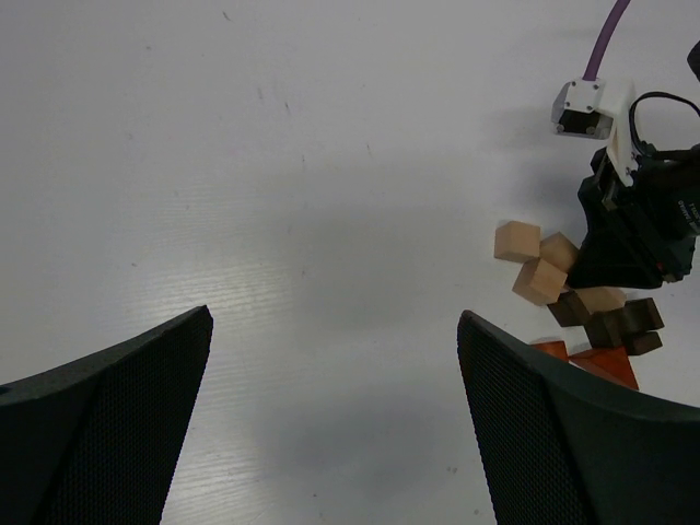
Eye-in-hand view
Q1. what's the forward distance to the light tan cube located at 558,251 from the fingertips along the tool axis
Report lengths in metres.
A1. Approximately 0.178 m.

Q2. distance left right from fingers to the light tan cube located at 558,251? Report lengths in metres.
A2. Right: 0.195 m.

